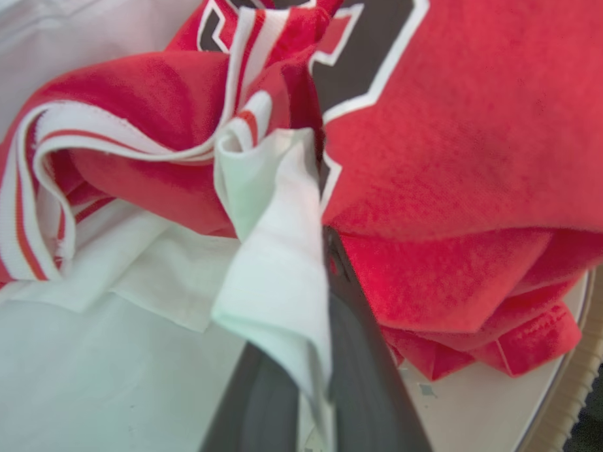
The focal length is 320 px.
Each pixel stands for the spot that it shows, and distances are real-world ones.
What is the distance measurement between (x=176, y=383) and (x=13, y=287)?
7.8cm

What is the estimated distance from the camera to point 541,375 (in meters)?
0.13

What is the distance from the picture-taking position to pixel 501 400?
130 millimetres

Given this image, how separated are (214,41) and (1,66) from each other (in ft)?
0.22

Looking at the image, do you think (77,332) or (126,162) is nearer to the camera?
(126,162)

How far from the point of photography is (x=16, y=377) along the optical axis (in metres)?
0.13

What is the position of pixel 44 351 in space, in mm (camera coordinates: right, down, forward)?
(-107, 53, 132)

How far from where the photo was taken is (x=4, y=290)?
0.399 feet

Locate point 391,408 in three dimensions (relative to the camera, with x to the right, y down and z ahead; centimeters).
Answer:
(1.6, 3.3, 5.7)

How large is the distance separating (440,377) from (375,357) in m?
0.10

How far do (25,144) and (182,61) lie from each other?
0.184 ft

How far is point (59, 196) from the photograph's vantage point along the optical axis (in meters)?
0.11

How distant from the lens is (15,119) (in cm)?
9.9

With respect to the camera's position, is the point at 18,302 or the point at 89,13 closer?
the point at 89,13

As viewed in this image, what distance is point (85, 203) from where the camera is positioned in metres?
0.13

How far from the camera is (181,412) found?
5.86 inches

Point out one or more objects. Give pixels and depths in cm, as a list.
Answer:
- liner sheet (19,359): 12.8 cm
